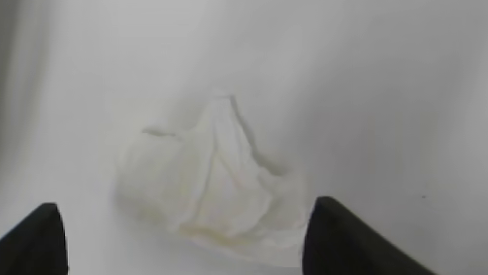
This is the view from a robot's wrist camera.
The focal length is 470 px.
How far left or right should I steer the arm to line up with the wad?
right: 1.1cm
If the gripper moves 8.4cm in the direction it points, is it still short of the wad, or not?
no
